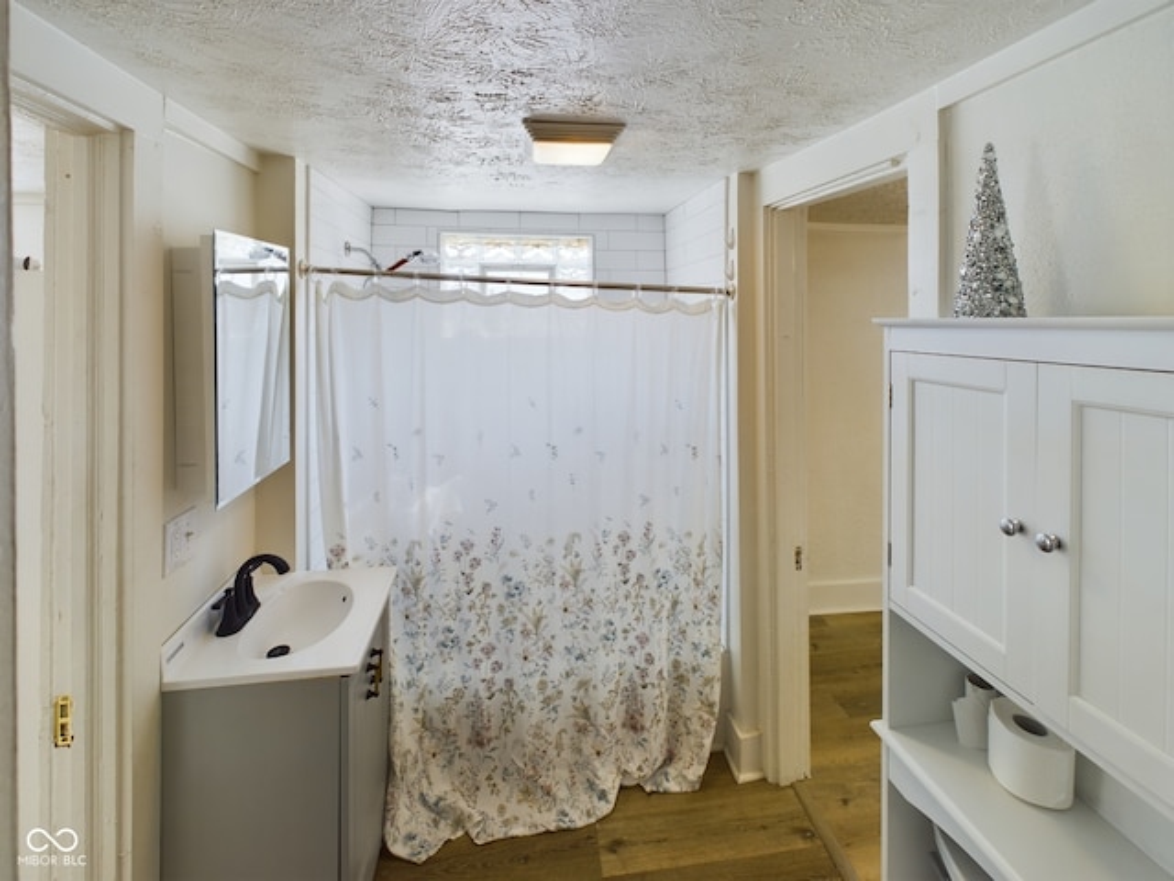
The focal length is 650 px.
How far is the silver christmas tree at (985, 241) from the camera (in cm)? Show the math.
Endpoints: (990, 142), (990, 318)
Physical size ≈ 31.4 cm
Size in the image = 318 - 142 = 176 px
Depth = focal length × physical size / size in the image = 650 × 31.4 / 176 = 116.0 cm
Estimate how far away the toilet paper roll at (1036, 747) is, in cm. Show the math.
Endpoints: (987, 728), (1074, 795)
Physical size ≈ 19.8 cm
Size in the image = √((1074 - 987)² + (795 - 728)²) = 110 px
Depth = focal length × physical size / size in the image = 650 × 19.8 / 110 = 117.0 cm
